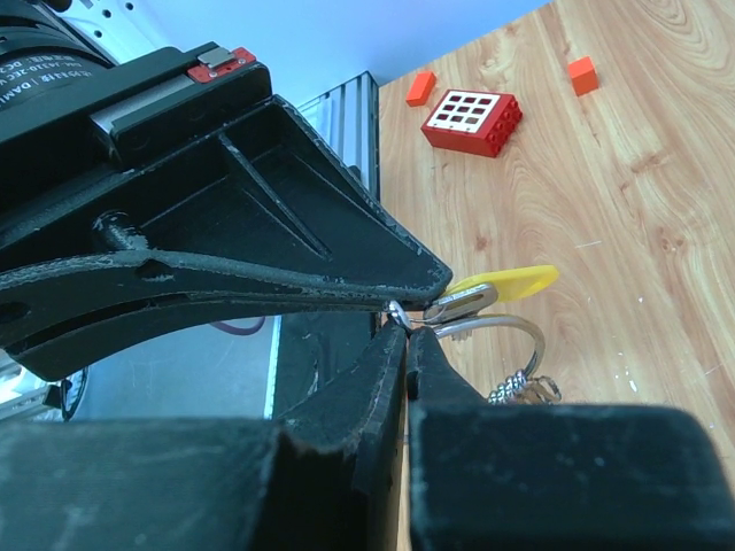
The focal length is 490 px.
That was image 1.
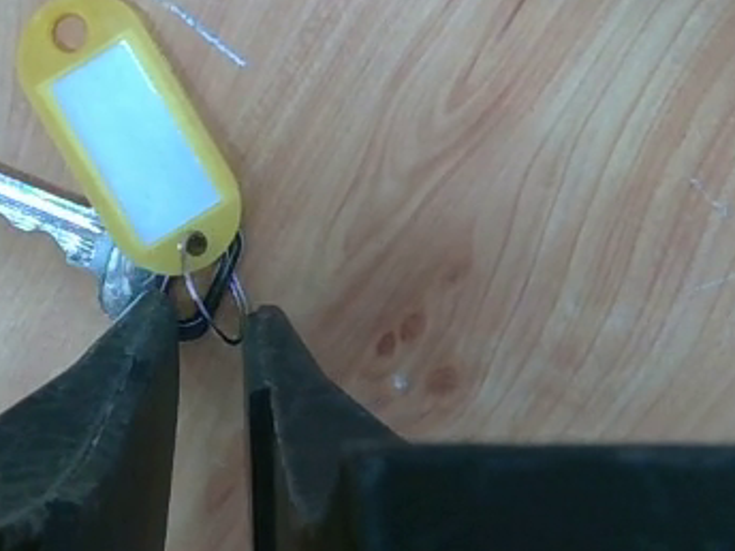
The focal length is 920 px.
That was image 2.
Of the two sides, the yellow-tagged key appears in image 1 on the right.
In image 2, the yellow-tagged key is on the left.
